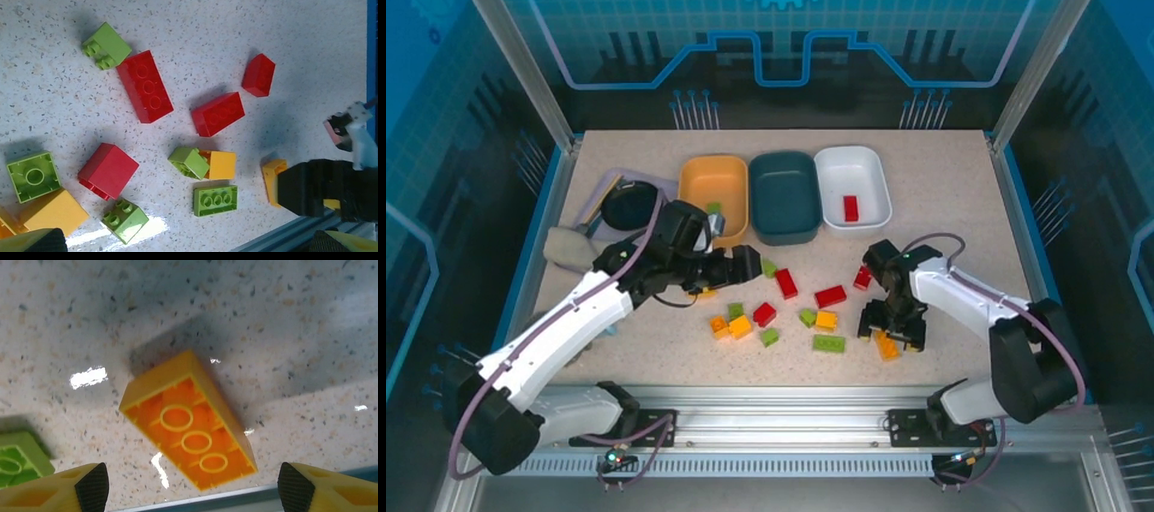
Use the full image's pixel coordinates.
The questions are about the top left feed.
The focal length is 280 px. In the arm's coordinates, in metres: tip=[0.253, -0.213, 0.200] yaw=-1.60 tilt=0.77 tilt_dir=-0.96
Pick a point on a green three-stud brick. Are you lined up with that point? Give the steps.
Green three-stud brick: pixel (215, 200)
Going straight down, the gripper lands at: (58, 173)
Offset right in the picture ~ 0.182 m
Offset up in the picture ~ -0.051 m
Picture right, in the arm's axes = (cos(yaw), sin(yaw)) = (cos(-1.60), sin(-1.60)) = (-0.029, -1.000)
Picture up, in the arm's axes = (-sin(yaw), cos(yaw)) = (1.000, -0.029)
Move = offset right * picture right + offset up * picture up = 0.182 * (-0.029, -1.000) + (-0.051) * (1.000, -0.029) = (-0.056, -0.181) m
Goal = tip + move = (0.253, -0.213) + (-0.056, -0.181) = (0.197, -0.394) m
Length of the move = sqrt((-0.056)**2 + (-0.181)**2) = 0.189 m
Lined up (within 0.02 m)? 0.189 >= 0.02, so no
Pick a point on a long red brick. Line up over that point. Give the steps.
Long red brick: pixel (144, 85)
Going straight down, the gripper lands at: (58, 173)
Offset right in the picture ~ 0.073 m
Offset up in the picture ~ 0.080 m
Picture right, in the arm's axes = (cos(yaw), sin(yaw)) = (cos(-1.60), sin(-1.60)) = (-0.029, -1.000)
Picture up, in the arm's axes = (-sin(yaw), cos(yaw)) = (1.000, -0.029)
Move = offset right * picture right + offset up * picture up = 0.073 * (-0.029, -1.000) + 0.080 * (1.000, -0.029) = (0.078, -0.075) m
Goal = tip + move = (0.253, -0.213) + (0.078, -0.075) = (0.331, -0.288) m
Length of the move = sqrt(0.078**2 + (-0.075)**2) = 0.108 m
Lined up to begin with (within 0.02 m)? 0.108 >= 0.02, so no
